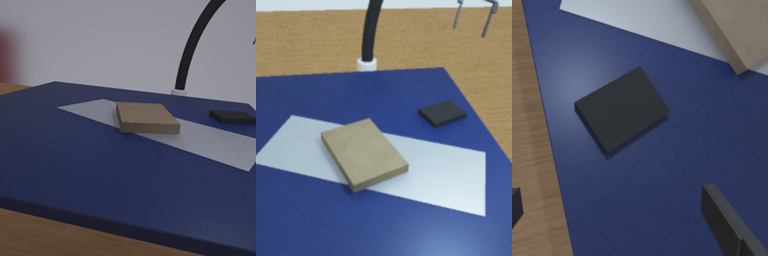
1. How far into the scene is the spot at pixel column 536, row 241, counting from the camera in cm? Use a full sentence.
Along the camera's viewing axis, the spot at pixel column 536, row 241 is 112.6 cm out.
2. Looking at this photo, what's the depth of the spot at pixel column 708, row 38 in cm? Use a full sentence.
Looking through the camera, the spot at pixel column 708, row 38 is about 51.1 cm away.
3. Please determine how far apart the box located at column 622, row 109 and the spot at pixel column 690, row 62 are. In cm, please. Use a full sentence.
The box located at column 622, row 109 and the spot at pixel column 690, row 62 are 19.8 cm apart.
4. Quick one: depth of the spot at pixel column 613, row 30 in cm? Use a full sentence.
The range from the camera to the spot at pixel column 613, row 30 is 45.2 cm.
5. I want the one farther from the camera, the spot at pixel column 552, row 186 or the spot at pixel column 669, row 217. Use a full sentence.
Measured from the camera, the farther of the spot at pixel column 552, row 186 and the spot at pixel column 669, row 217 is the spot at pixel column 552, row 186.
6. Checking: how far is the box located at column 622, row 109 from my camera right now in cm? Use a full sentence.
The z-distance from the camera to the box located at column 622, row 109 is 40.2 cm.
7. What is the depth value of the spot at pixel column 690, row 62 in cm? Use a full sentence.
The distance from the camera to the spot at pixel column 690, row 62 is 48.9 cm.
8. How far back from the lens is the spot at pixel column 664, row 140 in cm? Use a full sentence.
The spot at pixel column 664, row 140 is at a depth of 43.8 cm.
